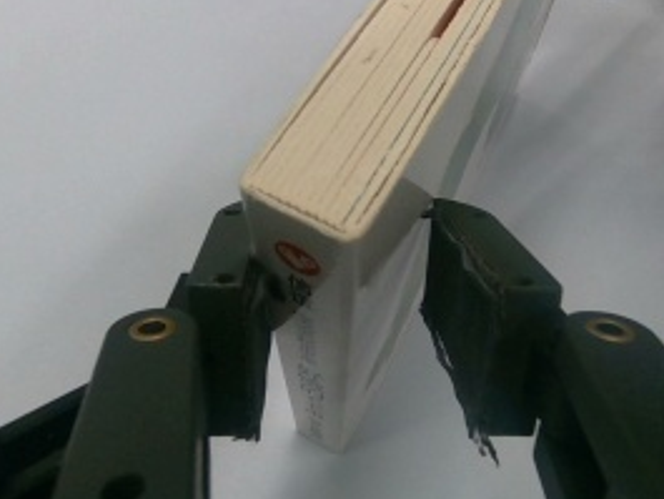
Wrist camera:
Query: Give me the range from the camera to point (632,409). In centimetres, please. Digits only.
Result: 6.2
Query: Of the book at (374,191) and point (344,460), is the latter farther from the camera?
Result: Yes.
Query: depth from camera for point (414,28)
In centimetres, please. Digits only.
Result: 9.3
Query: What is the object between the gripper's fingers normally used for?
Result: Reading
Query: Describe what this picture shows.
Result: A book with cream-coloured page edges and a white spine stands upright between the two dark fingers of a gripper, against a plain pale background.
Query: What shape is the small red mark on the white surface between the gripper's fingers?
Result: Oval
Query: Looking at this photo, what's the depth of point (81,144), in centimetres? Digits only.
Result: 23.3
